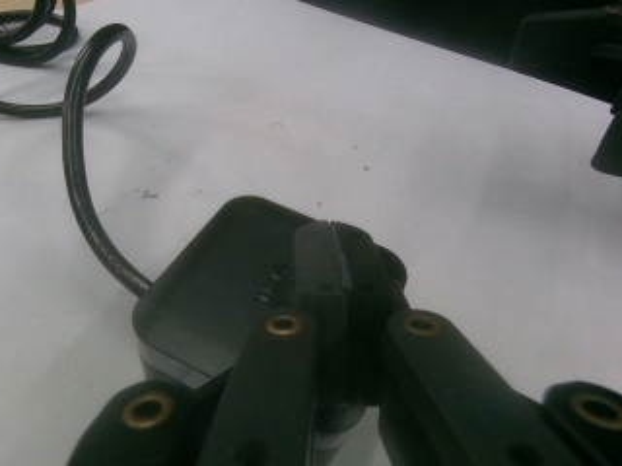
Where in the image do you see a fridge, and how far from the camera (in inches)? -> Not in frame
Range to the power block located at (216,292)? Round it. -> 4 inches
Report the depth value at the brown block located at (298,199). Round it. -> Not in view
